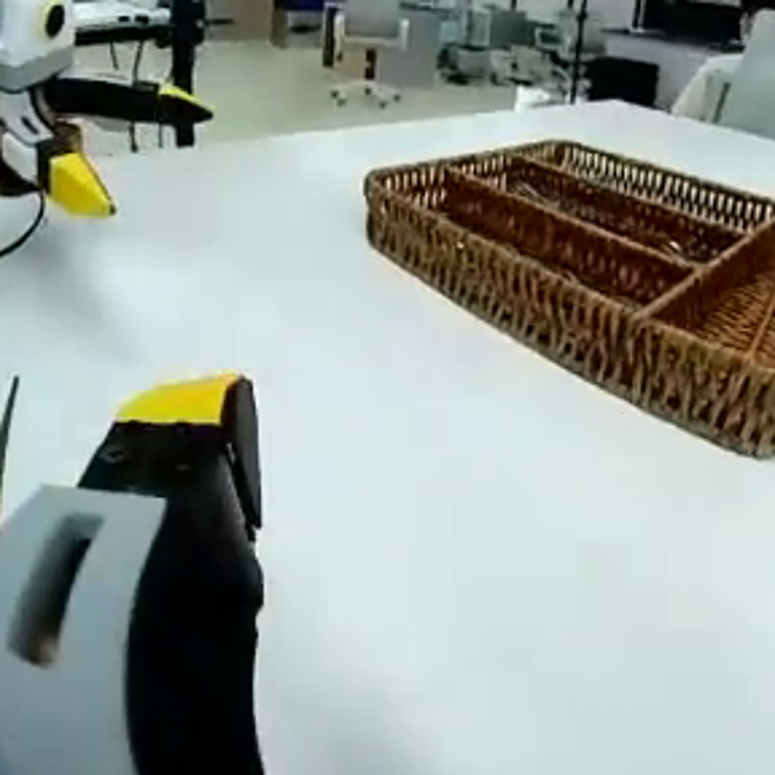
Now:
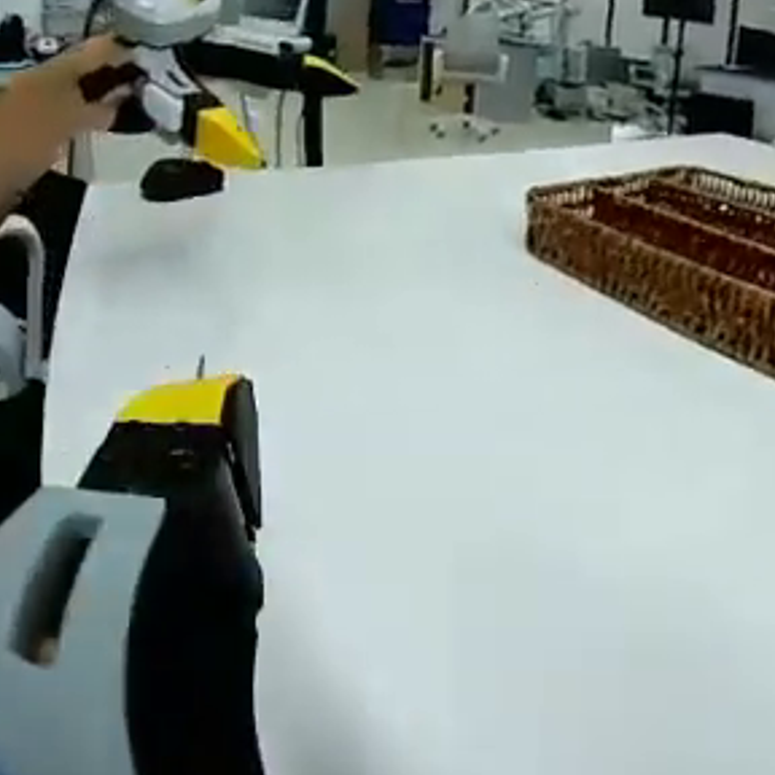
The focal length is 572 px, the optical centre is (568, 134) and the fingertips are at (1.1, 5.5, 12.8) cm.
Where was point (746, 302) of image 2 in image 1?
[592, 313]
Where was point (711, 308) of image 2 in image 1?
[555, 317]
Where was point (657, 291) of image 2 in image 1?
[498, 295]
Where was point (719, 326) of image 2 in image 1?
[564, 339]
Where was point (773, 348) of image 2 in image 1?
[626, 367]
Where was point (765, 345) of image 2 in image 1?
[616, 363]
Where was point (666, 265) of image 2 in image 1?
[505, 264]
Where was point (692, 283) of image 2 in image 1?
[533, 288]
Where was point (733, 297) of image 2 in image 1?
[577, 306]
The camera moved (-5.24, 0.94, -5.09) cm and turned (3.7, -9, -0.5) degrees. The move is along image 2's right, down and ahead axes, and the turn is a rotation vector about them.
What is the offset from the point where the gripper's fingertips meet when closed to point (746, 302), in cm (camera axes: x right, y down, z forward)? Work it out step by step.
Same point in image 1: (592, 313)
Lens distortion: too large to triangulate
Estimated depth ≈ 32.5 cm
Right of the camera ≈ 10.8 cm
Down from the camera ≈ 10.3 cm
Offset = (right, down, depth) − fingertips = (10.8, 10.3, 32.5) − (1.1, 5.5, 12.8) = (9.7, 4.8, 19.7) cm
Between the fingers? no
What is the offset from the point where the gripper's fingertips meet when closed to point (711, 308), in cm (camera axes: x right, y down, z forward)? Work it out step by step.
Same point in image 1: (555, 317)
Lens distortion: too large to triangulate
Estimated depth ≈ 34.6 cm
Right of the camera ≈ 9.1 cm
Down from the camera ≈ 11.2 cm
Offset = (right, down, depth) − fingertips = (9.1, 11.2, 34.6) − (1.1, 5.5, 12.8) = (8.0, 5.7, 21.8) cm
Between the fingers? no
